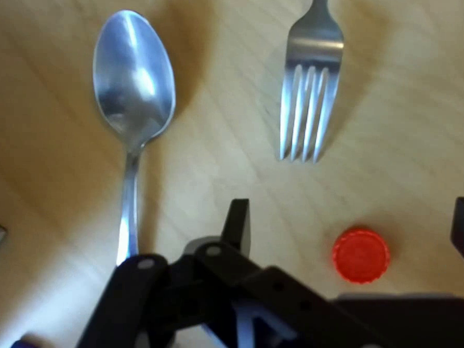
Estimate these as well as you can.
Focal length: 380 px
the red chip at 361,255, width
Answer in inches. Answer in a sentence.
Measured across, the red chip at 361,255 comes to 1.3 inches.

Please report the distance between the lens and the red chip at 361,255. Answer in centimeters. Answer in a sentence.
Relative to the camera, the red chip at 361,255 sits at a depth of 21.6 centimeters.

